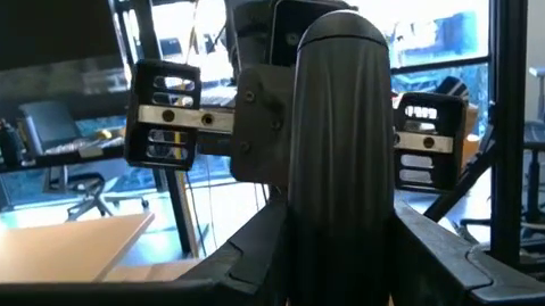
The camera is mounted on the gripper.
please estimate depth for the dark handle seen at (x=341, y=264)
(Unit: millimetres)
88 mm
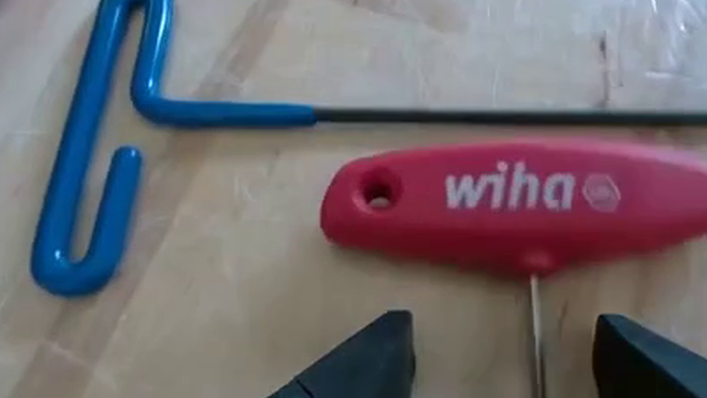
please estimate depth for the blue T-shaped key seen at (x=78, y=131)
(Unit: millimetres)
131 mm
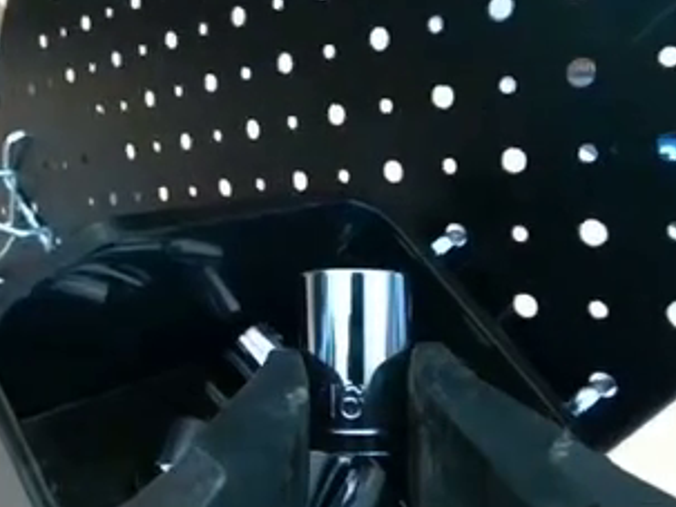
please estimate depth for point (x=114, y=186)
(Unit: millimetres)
291 mm
